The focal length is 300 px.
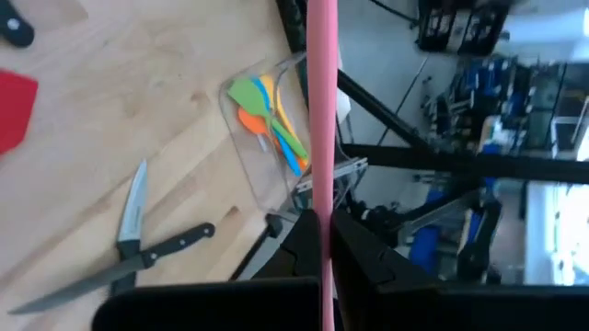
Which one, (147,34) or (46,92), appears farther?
(147,34)

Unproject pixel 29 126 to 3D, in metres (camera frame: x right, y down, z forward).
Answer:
(-0.219, -0.035, 0.242)

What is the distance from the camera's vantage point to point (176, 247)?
1.169ft

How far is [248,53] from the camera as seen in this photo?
0.438m

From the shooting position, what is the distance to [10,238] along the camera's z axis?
24.1 centimetres

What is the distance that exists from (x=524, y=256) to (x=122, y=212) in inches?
209.81

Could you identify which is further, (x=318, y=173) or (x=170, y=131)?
(x=170, y=131)

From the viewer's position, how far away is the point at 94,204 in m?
0.289

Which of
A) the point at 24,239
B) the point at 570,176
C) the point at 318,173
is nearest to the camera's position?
the point at 318,173

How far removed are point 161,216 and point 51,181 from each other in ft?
0.383

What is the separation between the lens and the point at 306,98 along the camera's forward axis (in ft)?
1.878

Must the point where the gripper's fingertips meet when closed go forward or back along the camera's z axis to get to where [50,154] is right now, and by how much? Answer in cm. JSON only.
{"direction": "forward", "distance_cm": 14.6}

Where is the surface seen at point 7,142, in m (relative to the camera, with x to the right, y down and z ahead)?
(-0.225, -0.020, 0.230)

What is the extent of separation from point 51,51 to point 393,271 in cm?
31.7

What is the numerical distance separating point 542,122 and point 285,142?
529.6 cm

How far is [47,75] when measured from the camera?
24.7 cm

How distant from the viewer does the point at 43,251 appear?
26.0 centimetres

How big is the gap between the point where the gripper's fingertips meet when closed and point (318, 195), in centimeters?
1.1

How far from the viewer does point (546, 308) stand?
1.37 inches

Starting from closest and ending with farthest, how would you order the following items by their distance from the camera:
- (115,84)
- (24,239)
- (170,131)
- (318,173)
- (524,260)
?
(318,173)
(24,239)
(115,84)
(170,131)
(524,260)

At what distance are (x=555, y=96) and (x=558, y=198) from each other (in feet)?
4.829

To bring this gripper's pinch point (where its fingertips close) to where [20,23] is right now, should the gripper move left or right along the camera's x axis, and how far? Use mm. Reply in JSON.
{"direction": "left", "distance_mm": 214}

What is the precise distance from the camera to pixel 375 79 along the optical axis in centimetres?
306.8

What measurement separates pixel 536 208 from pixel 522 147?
91.8cm

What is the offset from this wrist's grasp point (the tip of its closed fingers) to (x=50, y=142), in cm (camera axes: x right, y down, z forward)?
(-22.3, -4.1, 14.5)

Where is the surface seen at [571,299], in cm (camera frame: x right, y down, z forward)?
(3.2, 1.5, 3.4)

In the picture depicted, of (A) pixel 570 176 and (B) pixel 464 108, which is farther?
(B) pixel 464 108
